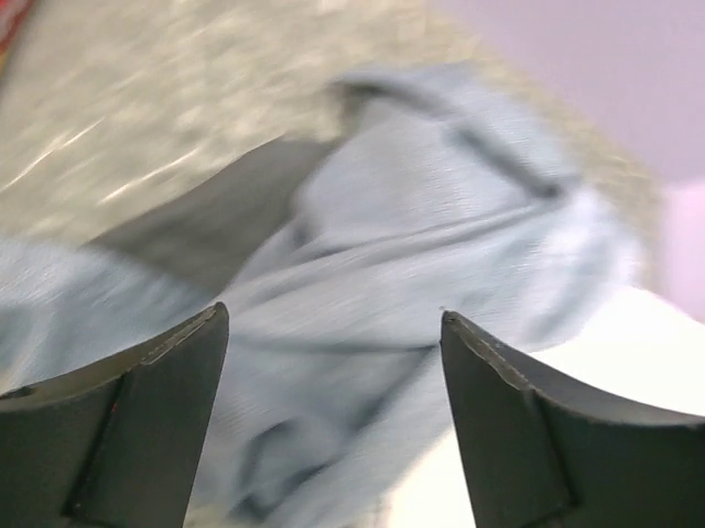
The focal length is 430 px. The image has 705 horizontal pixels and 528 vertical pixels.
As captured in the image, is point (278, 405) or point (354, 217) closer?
point (278, 405)

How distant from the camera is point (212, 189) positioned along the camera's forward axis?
1.099ft

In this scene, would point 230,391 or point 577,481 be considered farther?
point 230,391

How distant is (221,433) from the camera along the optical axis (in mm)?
223

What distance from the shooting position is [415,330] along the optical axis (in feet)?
0.746

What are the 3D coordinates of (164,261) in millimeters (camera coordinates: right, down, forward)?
(-132, -4, 305)

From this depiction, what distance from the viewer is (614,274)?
0.252 meters

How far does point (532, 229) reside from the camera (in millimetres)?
247

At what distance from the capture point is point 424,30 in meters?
0.486

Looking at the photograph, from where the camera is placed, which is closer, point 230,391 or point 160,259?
point 230,391

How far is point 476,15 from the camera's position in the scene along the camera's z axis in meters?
0.505

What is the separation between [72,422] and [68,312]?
0.245 metres

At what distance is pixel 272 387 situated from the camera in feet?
0.736

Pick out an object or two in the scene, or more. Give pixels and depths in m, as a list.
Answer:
- pillowcase (419,220): 0.254 m

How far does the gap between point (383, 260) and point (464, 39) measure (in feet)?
1.357

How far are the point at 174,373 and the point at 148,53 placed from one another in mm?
306

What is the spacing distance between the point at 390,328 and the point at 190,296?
0.153 metres

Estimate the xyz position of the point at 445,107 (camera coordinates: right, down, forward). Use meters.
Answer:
(0.065, -0.110, 0.296)
